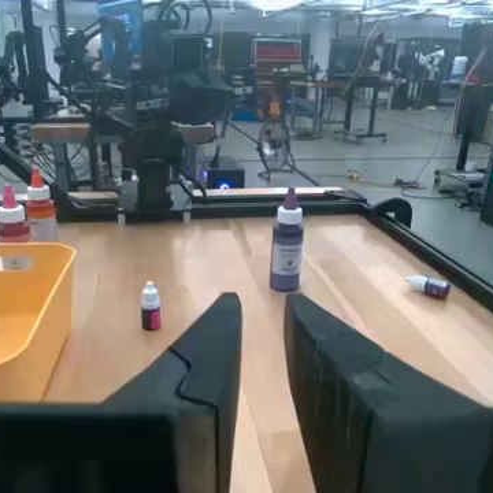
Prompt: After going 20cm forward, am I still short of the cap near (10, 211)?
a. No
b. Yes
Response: b

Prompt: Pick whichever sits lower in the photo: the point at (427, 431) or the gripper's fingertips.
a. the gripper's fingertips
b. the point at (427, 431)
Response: b

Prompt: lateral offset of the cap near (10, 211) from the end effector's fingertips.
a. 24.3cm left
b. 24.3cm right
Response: a

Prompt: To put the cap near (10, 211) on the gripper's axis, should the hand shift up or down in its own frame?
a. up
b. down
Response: b

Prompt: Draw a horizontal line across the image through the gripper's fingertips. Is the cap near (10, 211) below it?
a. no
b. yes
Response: a

